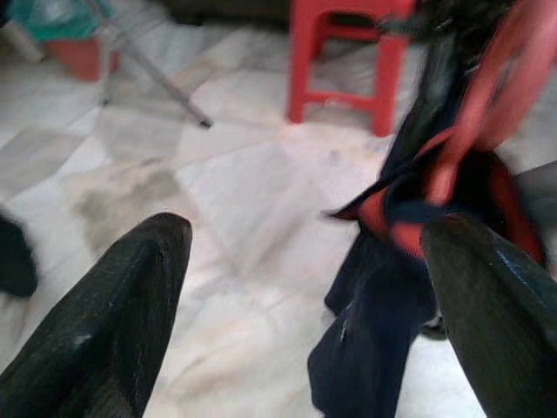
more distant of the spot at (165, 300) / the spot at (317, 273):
The spot at (317, 273)
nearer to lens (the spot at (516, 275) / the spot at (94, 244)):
The spot at (516, 275)
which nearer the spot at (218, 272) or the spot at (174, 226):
The spot at (174, 226)
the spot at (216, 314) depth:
33.7 inches
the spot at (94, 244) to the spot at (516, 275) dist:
41.0 inches
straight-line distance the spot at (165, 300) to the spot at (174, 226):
0.7 inches
